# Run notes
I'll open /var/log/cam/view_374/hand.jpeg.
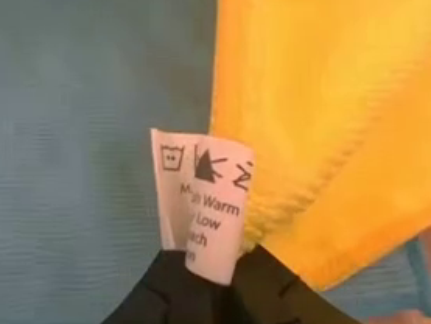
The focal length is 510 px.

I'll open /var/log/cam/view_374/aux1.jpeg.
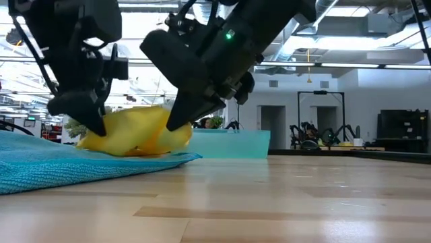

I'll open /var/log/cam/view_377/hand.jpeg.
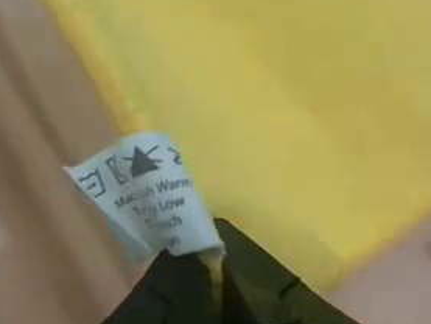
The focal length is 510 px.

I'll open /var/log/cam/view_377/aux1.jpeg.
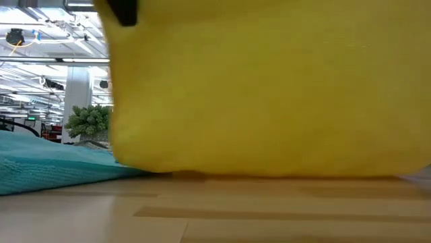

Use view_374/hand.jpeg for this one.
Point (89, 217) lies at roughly one hundred sixty-one millimetres from the camera.
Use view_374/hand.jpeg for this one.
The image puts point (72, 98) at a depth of one hundred seventy-four millimetres.
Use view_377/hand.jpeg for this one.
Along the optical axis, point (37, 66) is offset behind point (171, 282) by two hundred sixteen millimetres.
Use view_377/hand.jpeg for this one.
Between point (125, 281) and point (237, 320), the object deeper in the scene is point (125, 281).
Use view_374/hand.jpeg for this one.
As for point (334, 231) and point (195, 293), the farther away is point (334, 231).
